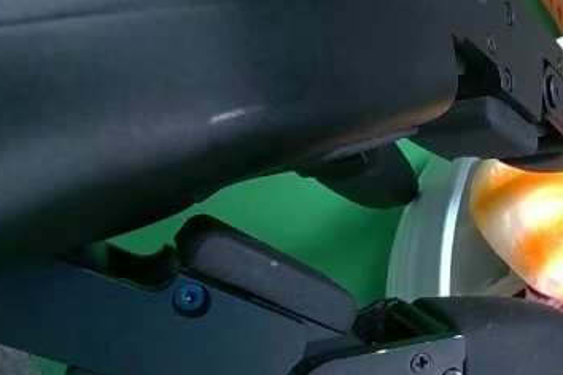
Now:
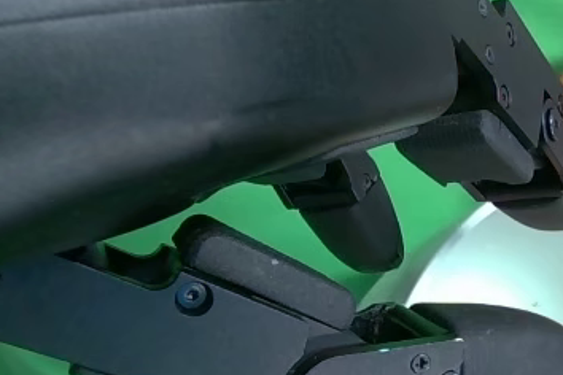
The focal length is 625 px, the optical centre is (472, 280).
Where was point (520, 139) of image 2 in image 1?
moved
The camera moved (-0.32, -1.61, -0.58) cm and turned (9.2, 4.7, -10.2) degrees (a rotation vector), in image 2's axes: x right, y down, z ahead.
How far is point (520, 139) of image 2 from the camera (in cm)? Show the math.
Match in image 1: it moved, so can't triangulate
Estimated depth: about 12.6 cm
